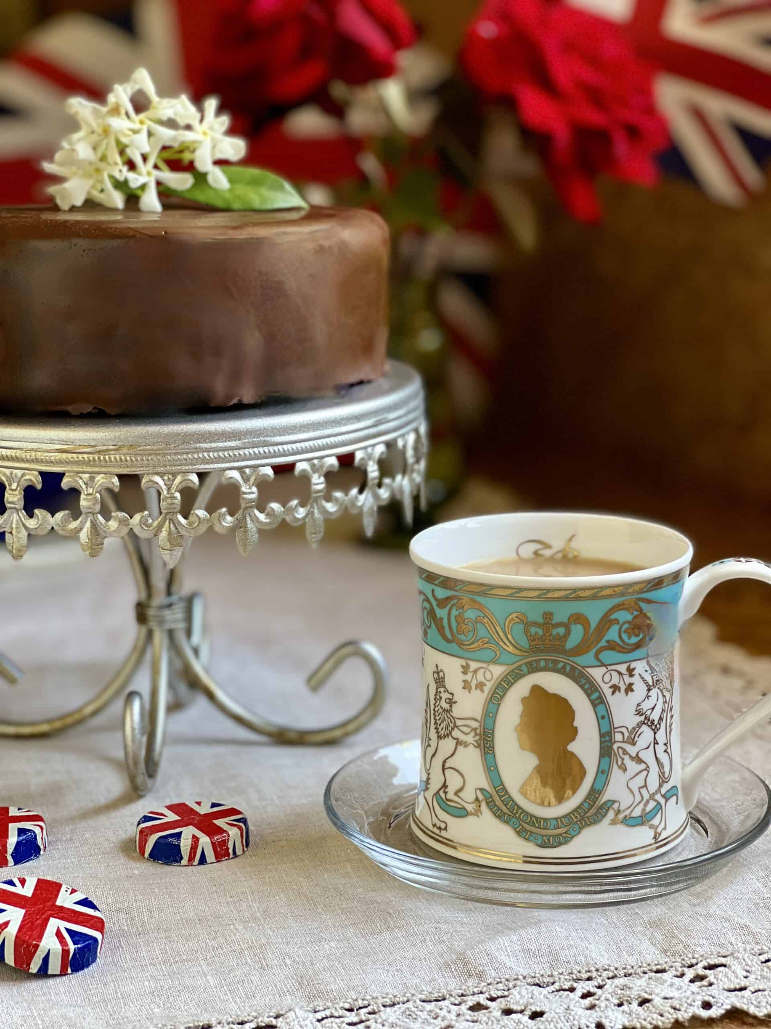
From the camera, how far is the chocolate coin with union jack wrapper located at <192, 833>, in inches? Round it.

It's roughly 24 inches from the lens.

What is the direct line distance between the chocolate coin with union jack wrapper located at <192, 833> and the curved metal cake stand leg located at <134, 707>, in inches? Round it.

Roughly 3 inches in a straight line.

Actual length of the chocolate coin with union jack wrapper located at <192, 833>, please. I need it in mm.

About 35 millimetres.

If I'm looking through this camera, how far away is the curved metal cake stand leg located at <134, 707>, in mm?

The camera is 659 millimetres from the curved metal cake stand leg located at <134, 707>.

